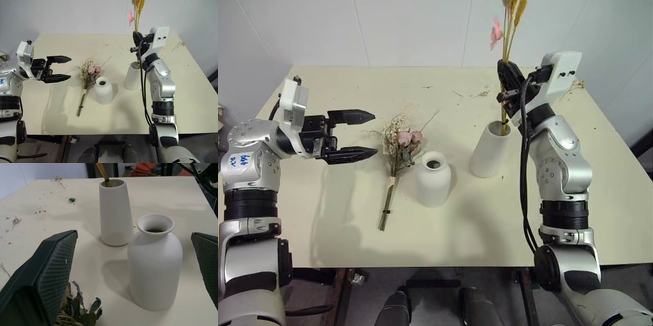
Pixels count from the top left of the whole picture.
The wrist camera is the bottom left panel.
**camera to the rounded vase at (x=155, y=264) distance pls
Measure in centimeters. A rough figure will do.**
Maybe 21 cm.

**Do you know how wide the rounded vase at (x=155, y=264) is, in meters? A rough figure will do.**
The rounded vase at (x=155, y=264): about 0.07 m.

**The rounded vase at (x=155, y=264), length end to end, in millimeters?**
145 mm or so.

